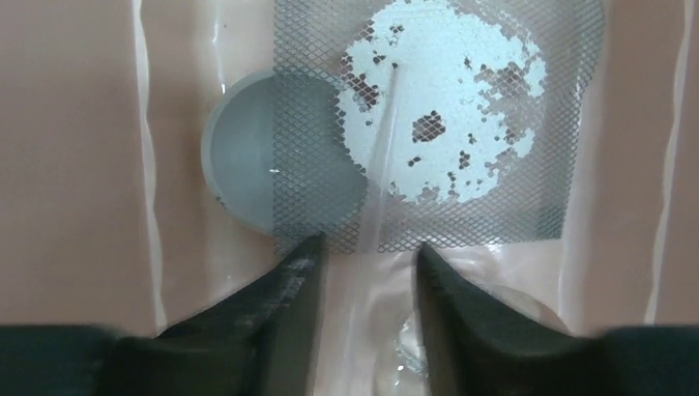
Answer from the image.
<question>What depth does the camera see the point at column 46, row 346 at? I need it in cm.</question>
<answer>Estimated at 3.5 centimetres.</answer>
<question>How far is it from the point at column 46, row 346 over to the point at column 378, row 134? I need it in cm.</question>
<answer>It comes to 13.8 centimetres.</answer>
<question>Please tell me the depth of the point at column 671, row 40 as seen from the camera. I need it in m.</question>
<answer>That's 0.147 metres.</answer>
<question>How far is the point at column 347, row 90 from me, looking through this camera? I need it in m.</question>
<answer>The camera is 0.159 metres from the point at column 347, row 90.</answer>
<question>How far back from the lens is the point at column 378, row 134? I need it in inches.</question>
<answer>Around 6.4 inches.</answer>
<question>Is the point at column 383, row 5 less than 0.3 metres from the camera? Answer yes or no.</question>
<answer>Yes.</answer>
